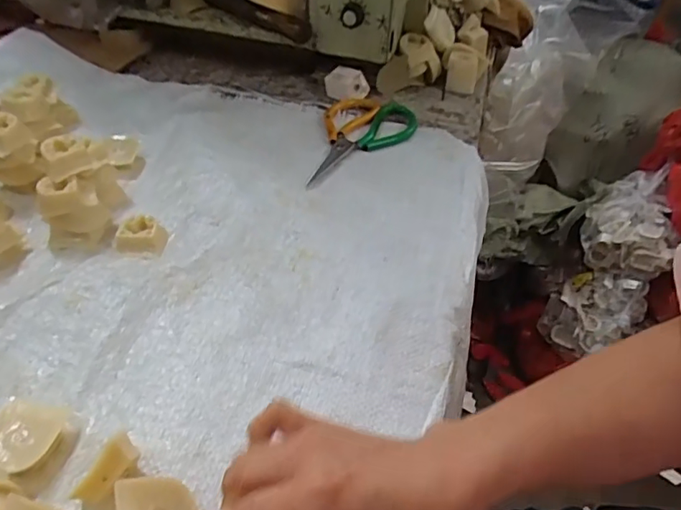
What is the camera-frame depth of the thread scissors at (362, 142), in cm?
58.2
